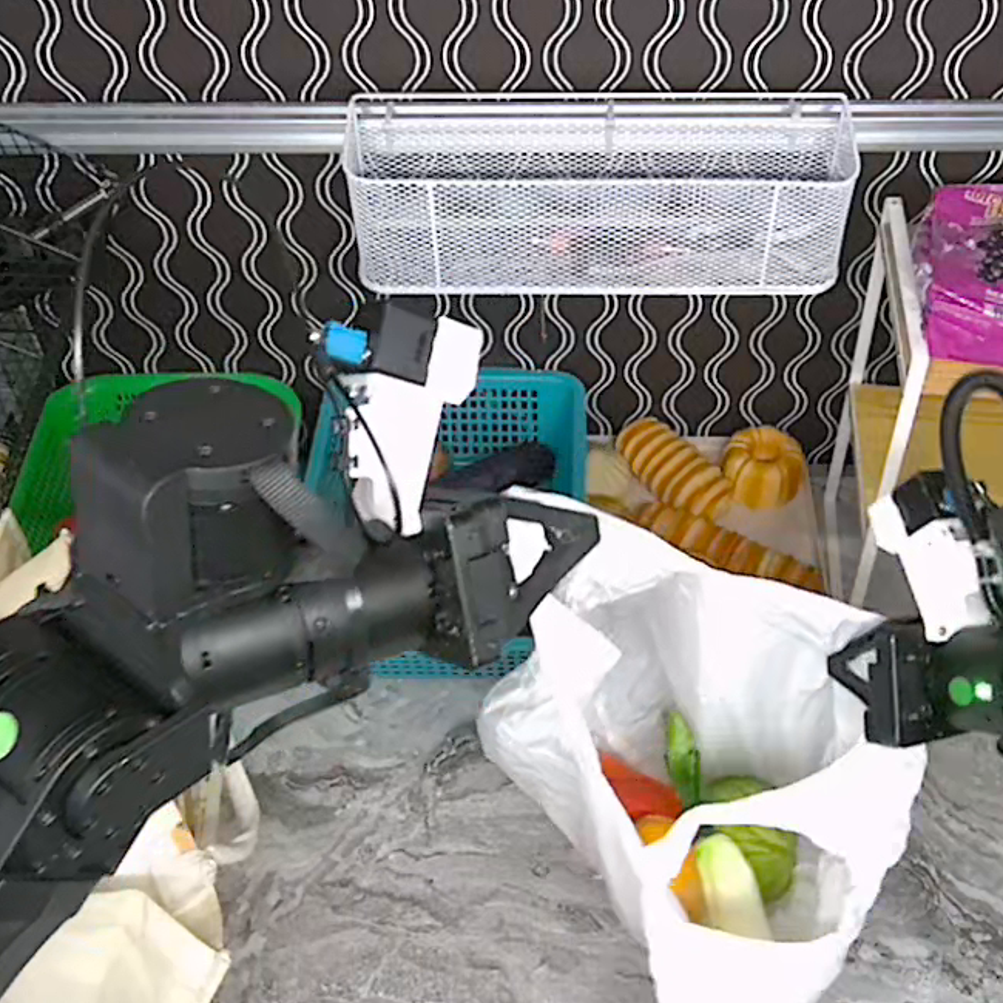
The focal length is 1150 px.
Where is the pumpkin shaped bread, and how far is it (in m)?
(766, 466), 1.180 m
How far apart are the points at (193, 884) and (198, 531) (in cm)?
41.1
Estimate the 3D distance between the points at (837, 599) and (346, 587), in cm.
32.0
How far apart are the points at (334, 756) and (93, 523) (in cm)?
65.8
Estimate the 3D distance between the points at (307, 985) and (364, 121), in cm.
68.6
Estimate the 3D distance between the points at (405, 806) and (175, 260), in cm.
55.2
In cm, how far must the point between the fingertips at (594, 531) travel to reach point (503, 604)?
6.6
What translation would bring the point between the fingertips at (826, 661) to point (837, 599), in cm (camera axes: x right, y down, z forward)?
-0.9, -3.9, -6.6
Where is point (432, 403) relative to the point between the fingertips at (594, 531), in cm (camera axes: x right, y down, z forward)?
-6.8, -4.9, -6.8
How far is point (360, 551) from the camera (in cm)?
45.5
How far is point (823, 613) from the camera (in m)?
0.660
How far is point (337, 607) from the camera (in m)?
0.443
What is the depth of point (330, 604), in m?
0.442
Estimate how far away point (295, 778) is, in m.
1.003
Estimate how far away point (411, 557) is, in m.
0.462
